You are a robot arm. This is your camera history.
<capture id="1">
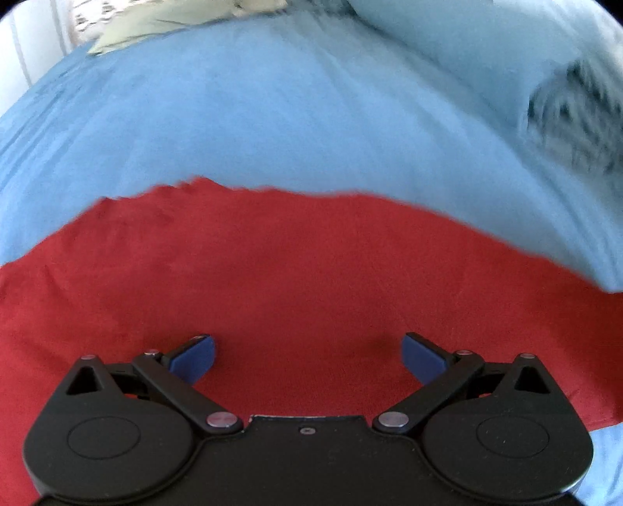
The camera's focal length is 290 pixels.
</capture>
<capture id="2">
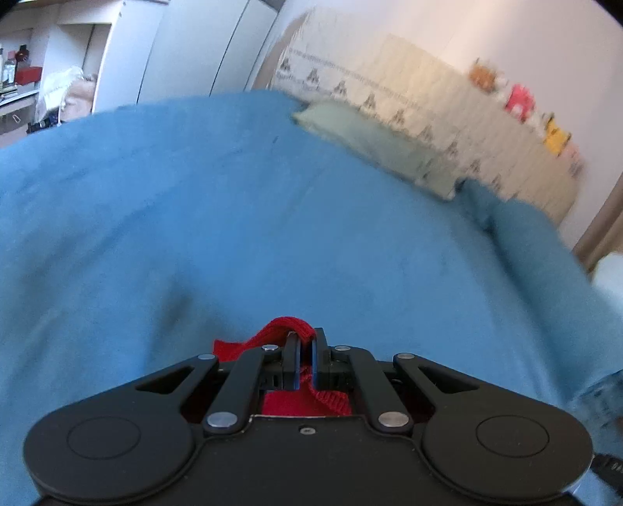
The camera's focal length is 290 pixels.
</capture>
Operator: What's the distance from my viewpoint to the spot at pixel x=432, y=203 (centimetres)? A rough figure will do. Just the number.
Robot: 88
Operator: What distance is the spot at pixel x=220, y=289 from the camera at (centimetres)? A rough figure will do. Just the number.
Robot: 27
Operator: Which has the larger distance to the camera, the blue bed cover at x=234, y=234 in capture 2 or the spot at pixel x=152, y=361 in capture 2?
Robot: blue bed cover at x=234, y=234 in capture 2
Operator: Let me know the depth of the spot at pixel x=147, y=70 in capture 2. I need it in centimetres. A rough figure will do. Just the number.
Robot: 62
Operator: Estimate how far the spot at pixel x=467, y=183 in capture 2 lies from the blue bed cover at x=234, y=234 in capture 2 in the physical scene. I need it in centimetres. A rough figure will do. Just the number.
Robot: 129
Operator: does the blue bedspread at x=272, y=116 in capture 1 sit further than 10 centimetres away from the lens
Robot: Yes.
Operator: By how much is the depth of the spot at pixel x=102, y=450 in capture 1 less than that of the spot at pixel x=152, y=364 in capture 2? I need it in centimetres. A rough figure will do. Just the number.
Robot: 14
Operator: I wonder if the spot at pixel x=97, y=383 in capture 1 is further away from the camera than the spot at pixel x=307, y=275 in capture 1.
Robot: No.
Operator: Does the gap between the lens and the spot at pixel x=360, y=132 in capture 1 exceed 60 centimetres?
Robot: No.
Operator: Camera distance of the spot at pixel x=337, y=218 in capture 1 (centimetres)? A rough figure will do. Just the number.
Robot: 18
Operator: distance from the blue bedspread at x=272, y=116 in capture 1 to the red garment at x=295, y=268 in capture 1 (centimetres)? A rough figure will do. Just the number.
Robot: 18
